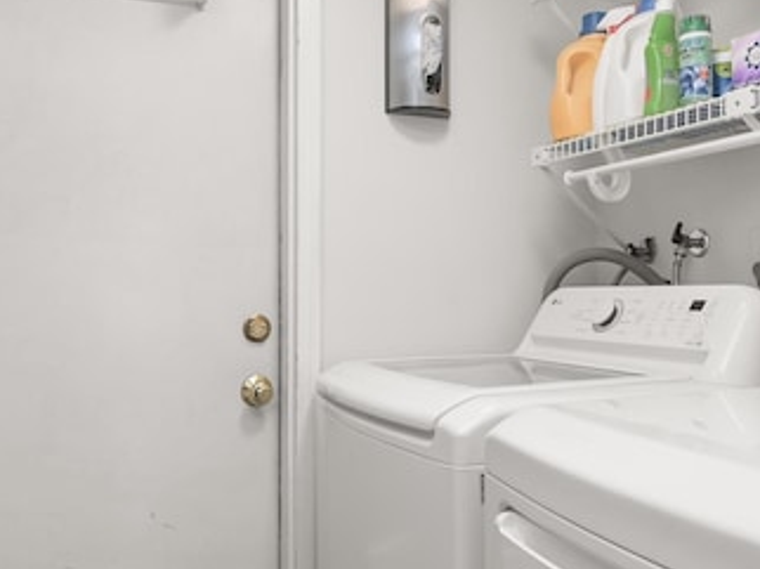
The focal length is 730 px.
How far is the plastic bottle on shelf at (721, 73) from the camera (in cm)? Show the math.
Edges: (722, 50), (722, 96)
Actual size ≈ 9.7 cm
Apparent size = 96 - 50 = 46 px
Depth = focal length * actual size / apparent size = 730 * 9.7 / 46 = 153.9 cm
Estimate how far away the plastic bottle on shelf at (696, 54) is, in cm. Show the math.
Edges: (696, 14), (697, 102)
Actual size ≈ 18.4 cm
Apparent size = sqrt((697 - 696)^2 + (102 - 14)^2) = 88 px
Depth = focal length * actual size / apparent size = 730 * 18.4 / 88 = 152.6 cm
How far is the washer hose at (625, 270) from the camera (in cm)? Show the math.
Edges: (542, 292), (667, 279)
Actual size ≈ 33.6 cm
Apparent size = sqrt((667 - 542)^2 + (292 - 279)^2) = 126 px
Depth = focal length * actual size / apparent size = 730 * 33.6 / 126 = 194.7 cm
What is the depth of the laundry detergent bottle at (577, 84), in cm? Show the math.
Edges: (587, 12), (568, 140)
Actual size ≈ 33.0 cm
Apparent size = sqrt((587 - 568)^2 + (140 - 12)^2) = 129 px
Depth = focal length * actual size / apparent size = 730 * 33.0 / 129 = 186.7 cm
